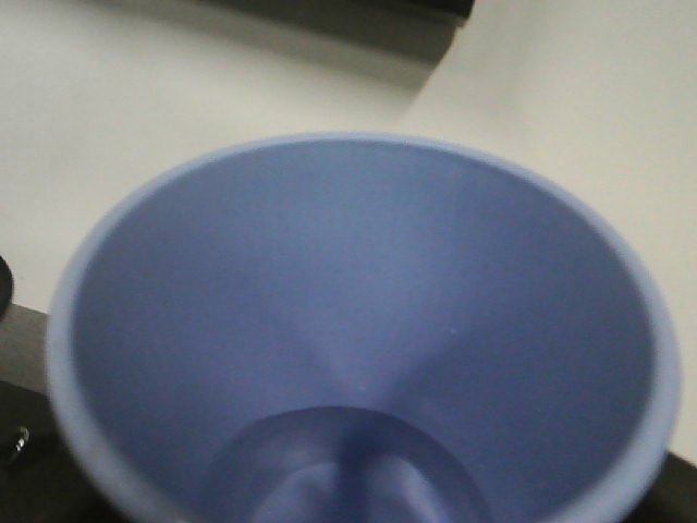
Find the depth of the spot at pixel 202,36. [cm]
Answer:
From the lens, the spot at pixel 202,36 is about 39.3cm away.
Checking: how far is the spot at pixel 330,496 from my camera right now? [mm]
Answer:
The camera is separated from the spot at pixel 330,496 by 119mm.
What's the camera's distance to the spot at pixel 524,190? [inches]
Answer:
From the viewpoint of this photo, the spot at pixel 524,190 is 3.6in away.
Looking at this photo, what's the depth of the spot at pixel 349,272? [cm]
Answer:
The camera sees the spot at pixel 349,272 at a depth of 11.8cm.
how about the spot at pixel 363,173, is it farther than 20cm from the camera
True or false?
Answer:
False.
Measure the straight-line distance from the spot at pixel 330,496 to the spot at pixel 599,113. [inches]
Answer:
The vector from the spot at pixel 330,496 to the spot at pixel 599,113 has a length of 14.0in.
